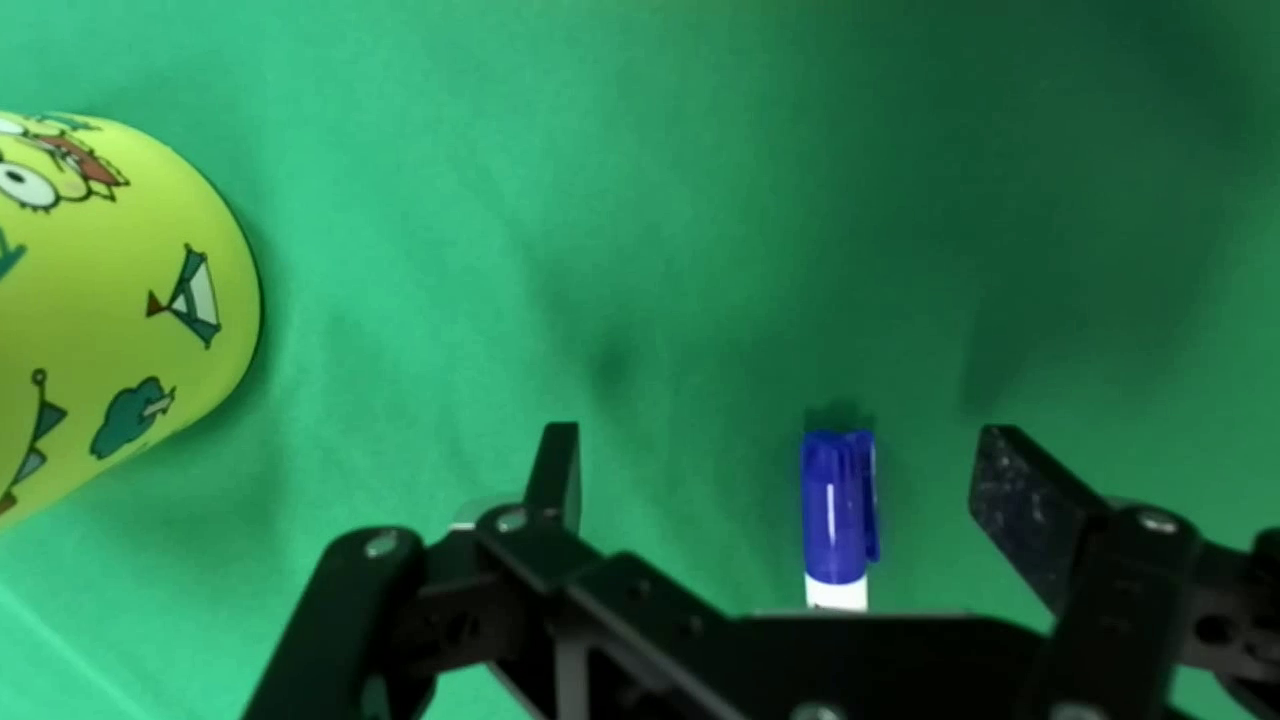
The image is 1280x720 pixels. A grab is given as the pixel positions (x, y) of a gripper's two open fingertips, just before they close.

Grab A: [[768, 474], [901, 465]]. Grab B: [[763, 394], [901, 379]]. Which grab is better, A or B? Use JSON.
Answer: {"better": "A", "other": "misses"}

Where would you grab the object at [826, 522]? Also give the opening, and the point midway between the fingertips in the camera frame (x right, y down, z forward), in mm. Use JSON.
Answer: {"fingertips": [[755, 509], [918, 503]], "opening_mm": 42, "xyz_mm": [51, 38, 194]}

